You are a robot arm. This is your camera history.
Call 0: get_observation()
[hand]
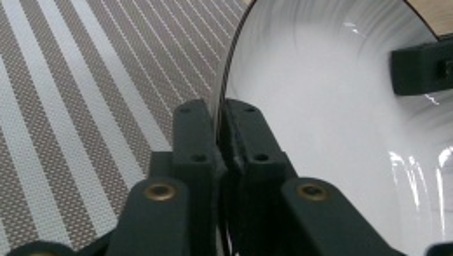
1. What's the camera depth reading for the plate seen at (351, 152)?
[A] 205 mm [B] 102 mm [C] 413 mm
A
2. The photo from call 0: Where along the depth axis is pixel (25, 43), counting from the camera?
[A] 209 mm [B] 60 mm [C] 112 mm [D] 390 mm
A
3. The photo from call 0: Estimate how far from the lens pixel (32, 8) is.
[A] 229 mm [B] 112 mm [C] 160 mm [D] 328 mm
A
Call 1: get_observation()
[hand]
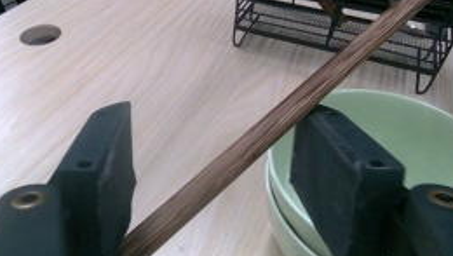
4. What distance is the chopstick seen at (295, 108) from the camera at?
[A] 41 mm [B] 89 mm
B
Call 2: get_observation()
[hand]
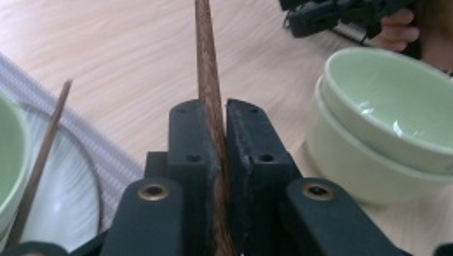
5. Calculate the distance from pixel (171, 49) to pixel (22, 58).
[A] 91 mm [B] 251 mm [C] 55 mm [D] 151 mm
D
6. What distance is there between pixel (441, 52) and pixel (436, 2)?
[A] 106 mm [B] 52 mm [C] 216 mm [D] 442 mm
B
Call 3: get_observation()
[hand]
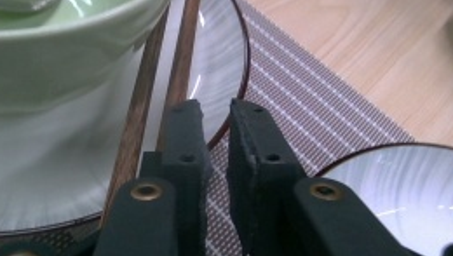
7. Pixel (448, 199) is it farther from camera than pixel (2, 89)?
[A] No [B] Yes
B
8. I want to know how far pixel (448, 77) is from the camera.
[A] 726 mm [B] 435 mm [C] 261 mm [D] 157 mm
C
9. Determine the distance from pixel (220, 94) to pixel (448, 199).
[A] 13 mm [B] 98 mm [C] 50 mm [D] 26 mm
B
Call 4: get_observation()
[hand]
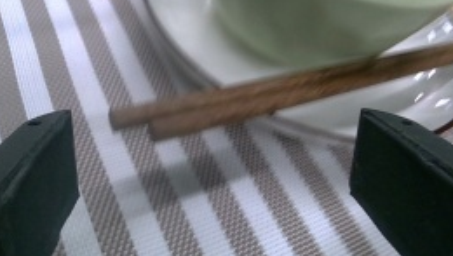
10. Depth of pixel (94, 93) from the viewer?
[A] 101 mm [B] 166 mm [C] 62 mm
B
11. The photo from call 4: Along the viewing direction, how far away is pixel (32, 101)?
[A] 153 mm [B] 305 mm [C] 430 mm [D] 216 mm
A
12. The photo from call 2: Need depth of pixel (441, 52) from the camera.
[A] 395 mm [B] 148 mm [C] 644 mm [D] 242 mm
A
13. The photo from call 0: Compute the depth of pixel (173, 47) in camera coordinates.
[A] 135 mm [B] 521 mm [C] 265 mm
C
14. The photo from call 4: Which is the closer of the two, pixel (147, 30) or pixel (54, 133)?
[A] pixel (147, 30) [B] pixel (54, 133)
B
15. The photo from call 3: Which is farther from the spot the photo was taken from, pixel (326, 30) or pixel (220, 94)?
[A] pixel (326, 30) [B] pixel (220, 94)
A
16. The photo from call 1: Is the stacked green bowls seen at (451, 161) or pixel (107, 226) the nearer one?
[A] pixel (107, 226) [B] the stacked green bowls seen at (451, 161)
A
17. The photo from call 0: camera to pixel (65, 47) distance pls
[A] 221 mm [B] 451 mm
A
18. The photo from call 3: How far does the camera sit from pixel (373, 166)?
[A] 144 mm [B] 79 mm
A
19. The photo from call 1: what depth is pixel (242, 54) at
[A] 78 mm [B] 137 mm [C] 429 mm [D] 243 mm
C
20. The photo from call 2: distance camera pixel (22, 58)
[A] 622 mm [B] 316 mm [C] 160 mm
B
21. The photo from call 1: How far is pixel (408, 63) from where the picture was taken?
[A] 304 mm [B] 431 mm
B
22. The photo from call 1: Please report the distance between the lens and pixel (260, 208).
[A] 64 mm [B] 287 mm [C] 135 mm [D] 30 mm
B
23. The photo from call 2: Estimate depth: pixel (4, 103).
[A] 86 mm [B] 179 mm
B
